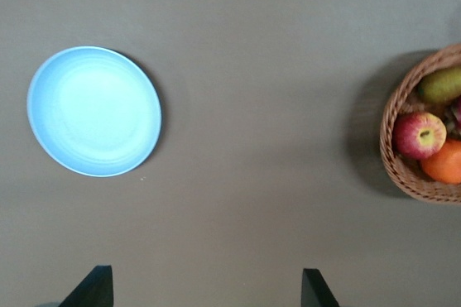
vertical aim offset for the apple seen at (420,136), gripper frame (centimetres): up 7.9
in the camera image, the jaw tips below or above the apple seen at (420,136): below
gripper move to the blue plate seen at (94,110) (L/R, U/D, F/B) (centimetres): left 19.8, up 11.9 and forward 34.7
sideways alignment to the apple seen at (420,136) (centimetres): right 29.2
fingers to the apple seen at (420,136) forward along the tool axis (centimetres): 31.2
